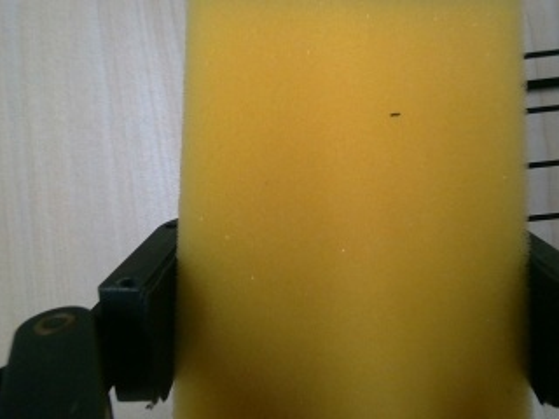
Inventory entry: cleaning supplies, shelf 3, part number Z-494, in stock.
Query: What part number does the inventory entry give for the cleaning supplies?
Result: Z-494
Query: Where along the depth axis is the spot at 268,374, counting from the camera in cm? Just the number.
Result: 6
Query: Depth reading at the spot at 151,374 in cm? Just the number.
Result: 6
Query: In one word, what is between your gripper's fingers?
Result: Sponge
Query: how far away is the spot at 483,350 from the camera in this shot
In cm, please. Just the number.
Result: 6
Query: Does the gap between the lens and the sponge located at 348,210 exceed 3.5 centimeters? Write 1 for yes and 0 for no.
Result: 1
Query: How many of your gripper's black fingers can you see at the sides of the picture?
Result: Two
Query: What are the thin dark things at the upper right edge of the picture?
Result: Black wires or thin bars
